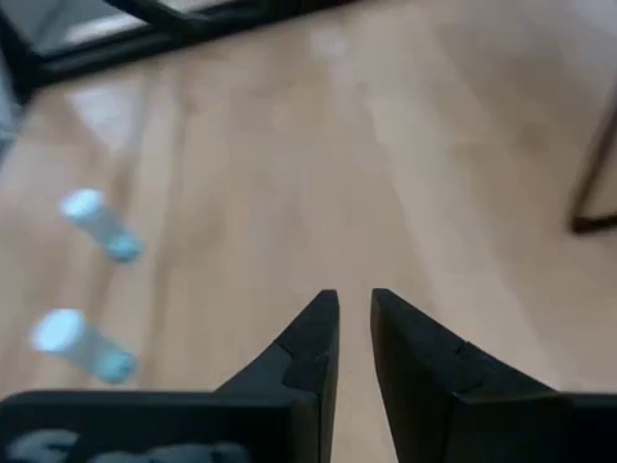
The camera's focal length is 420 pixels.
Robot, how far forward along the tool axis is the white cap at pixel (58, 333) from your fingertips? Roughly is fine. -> 10 cm.
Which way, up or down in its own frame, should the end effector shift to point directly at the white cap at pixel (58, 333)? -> Down.
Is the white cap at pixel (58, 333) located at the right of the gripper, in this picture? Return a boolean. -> False
